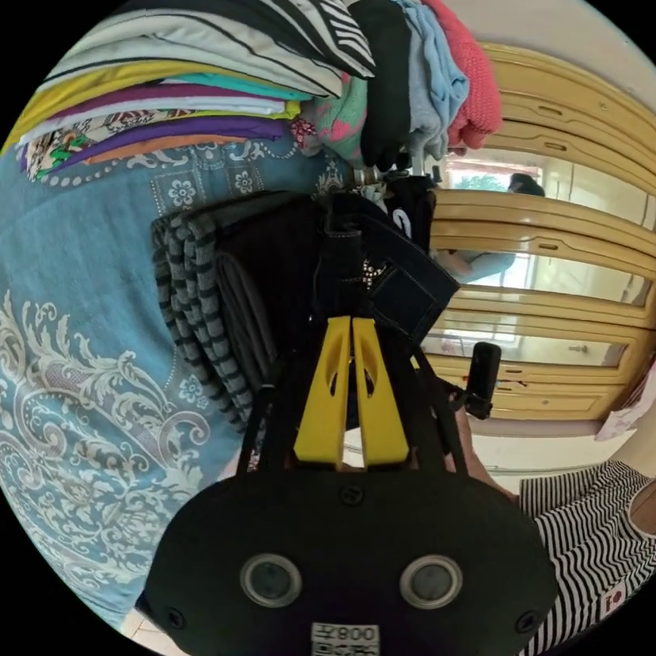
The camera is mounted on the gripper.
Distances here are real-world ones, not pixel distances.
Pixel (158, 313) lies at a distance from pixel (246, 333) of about eighteen centimetres.
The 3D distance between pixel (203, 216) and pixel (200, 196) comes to fifteen centimetres.
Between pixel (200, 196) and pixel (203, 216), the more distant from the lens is pixel (200, 196).
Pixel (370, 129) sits thirty-nine centimetres from the camera.
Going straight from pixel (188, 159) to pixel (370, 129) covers forty centimetres.
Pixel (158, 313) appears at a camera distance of thirty-five centimetres.
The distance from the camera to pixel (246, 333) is thirty-six centimetres.
